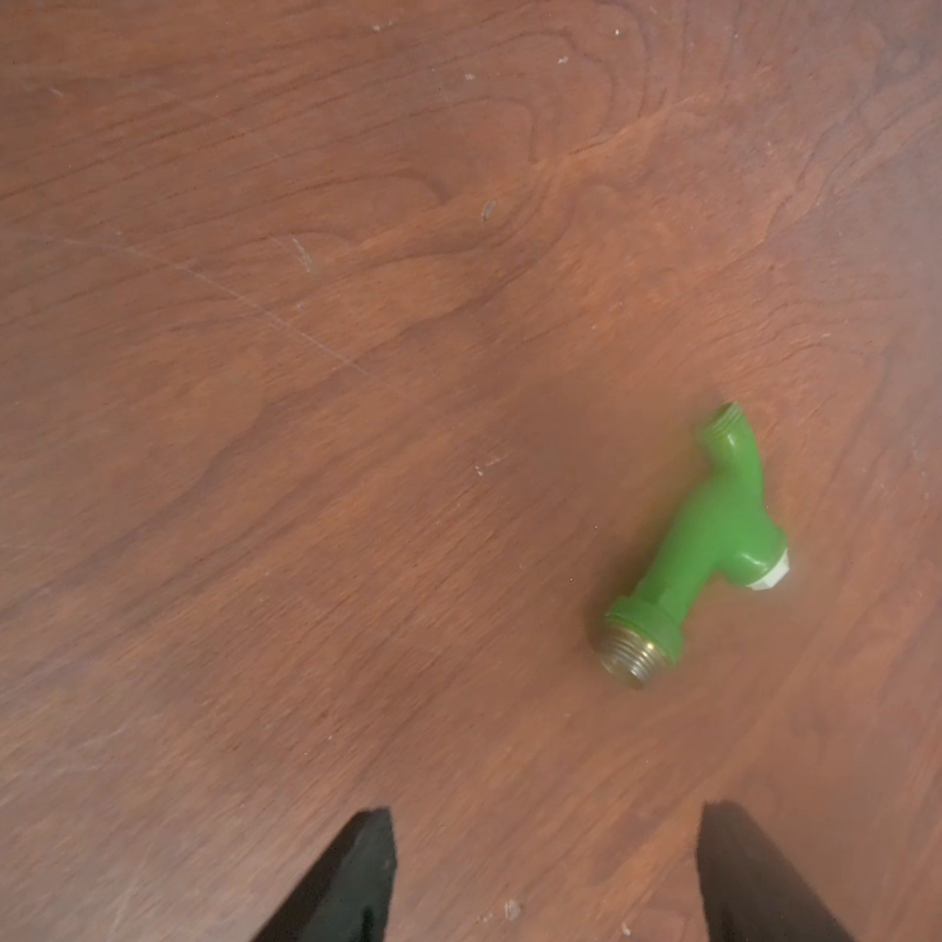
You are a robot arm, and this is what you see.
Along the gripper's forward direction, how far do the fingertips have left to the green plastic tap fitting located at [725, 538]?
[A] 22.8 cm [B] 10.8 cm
B
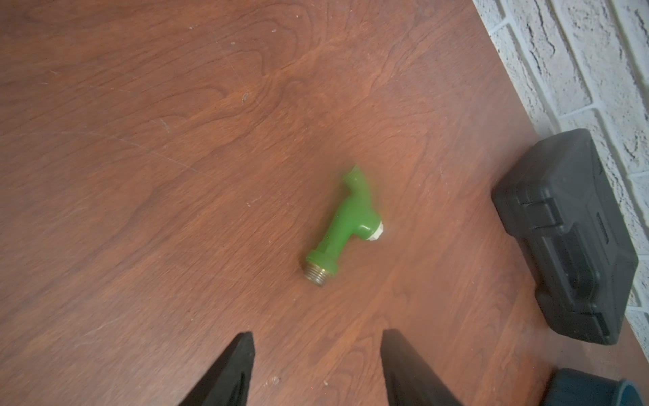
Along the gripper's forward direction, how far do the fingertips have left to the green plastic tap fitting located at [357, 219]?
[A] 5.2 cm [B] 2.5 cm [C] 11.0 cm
C
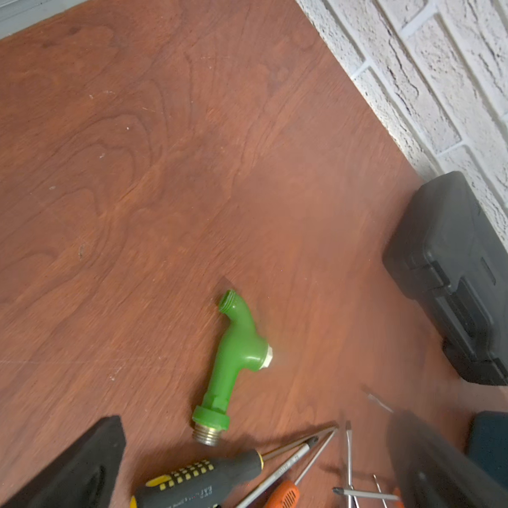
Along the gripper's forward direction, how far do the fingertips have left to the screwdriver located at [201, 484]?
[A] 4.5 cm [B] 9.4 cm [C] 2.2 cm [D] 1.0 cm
A
